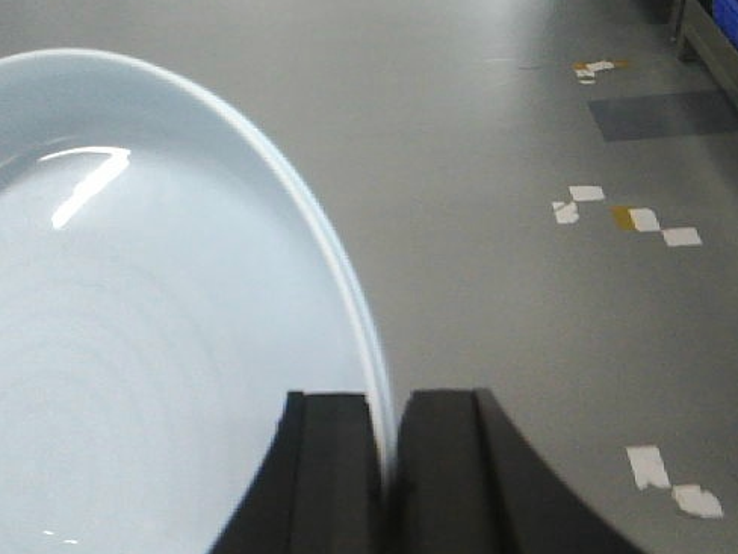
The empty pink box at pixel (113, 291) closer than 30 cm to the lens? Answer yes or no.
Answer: I don't see any empty pink box in this image.
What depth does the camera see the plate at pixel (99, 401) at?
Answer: 17.8 cm
